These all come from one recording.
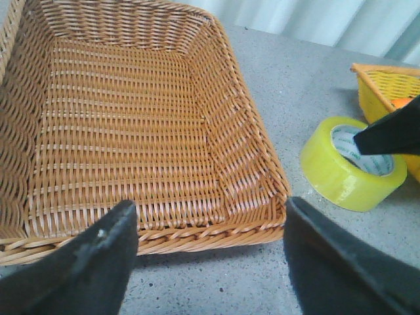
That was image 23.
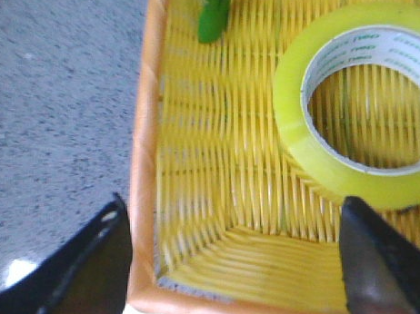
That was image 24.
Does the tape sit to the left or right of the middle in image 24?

right

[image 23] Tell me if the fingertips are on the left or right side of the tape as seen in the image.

left

